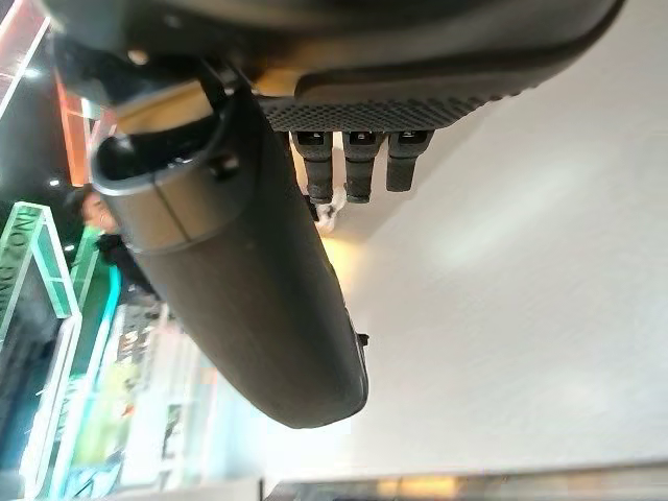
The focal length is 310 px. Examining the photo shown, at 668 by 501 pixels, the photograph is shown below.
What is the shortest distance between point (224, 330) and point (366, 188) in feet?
0.392

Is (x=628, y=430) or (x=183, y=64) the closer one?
(x=183, y=64)

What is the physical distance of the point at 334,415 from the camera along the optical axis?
10.8 cm

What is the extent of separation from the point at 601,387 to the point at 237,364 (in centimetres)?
22.8

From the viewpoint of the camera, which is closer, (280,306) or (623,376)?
(280,306)

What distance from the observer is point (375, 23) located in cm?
4.4

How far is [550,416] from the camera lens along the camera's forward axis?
0.215m

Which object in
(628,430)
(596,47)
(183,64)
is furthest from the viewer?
(596,47)

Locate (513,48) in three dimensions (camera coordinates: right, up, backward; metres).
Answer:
(0.028, 0.033, -0.048)

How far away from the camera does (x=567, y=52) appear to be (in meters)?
0.050

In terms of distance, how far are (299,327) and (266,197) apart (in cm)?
3.4

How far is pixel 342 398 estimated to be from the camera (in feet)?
0.344

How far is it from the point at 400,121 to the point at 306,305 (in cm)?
5.0

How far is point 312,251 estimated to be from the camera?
3.01 inches

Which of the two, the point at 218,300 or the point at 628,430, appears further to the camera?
the point at 628,430

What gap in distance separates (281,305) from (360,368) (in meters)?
0.058

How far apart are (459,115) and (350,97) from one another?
30 millimetres

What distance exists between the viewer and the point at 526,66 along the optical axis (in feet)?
0.170

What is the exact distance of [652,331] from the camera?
183 millimetres

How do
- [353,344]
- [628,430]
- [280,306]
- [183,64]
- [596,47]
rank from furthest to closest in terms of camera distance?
[596,47] → [628,430] → [353,344] → [280,306] → [183,64]

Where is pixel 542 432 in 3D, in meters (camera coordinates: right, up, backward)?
(0.143, -0.117, -0.217)

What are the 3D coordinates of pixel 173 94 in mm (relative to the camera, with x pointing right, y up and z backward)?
(-24, 25, -47)

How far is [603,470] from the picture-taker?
0.179 metres
